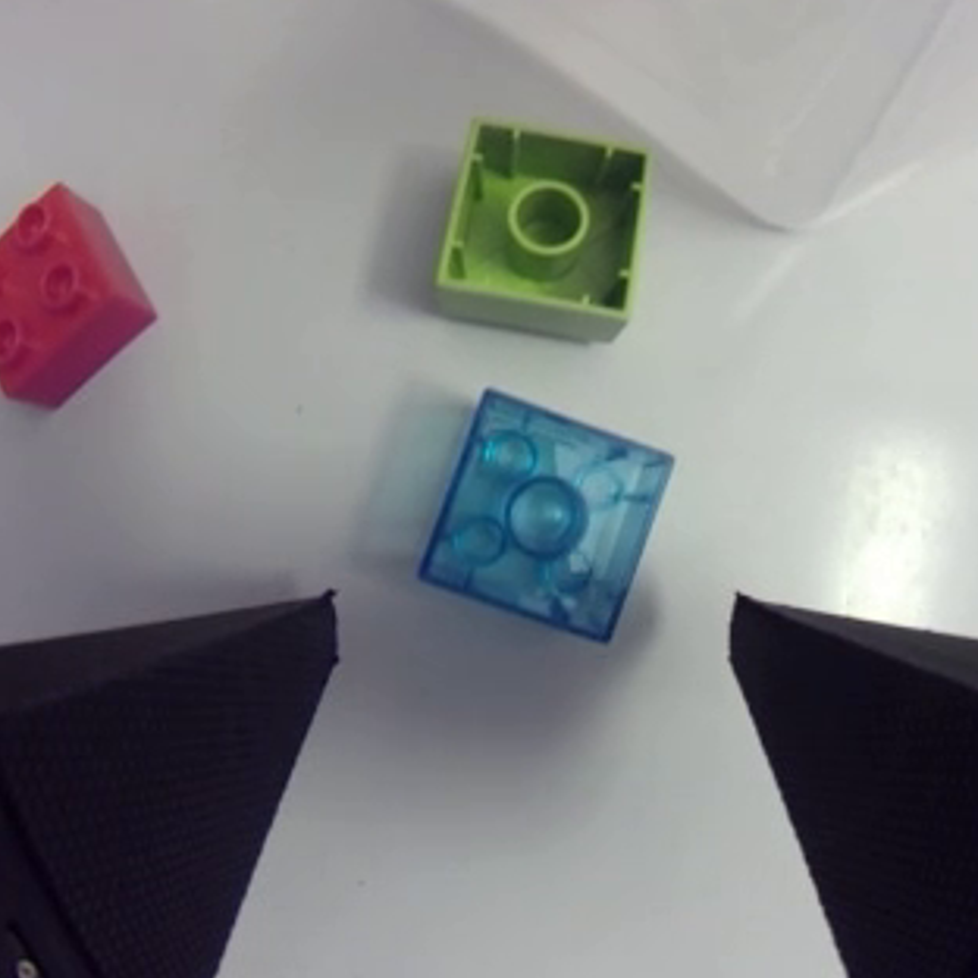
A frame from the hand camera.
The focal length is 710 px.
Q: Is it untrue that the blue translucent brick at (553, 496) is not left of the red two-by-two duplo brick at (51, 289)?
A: no
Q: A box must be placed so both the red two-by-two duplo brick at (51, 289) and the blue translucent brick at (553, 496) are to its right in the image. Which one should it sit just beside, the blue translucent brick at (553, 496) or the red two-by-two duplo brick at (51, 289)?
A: the red two-by-two duplo brick
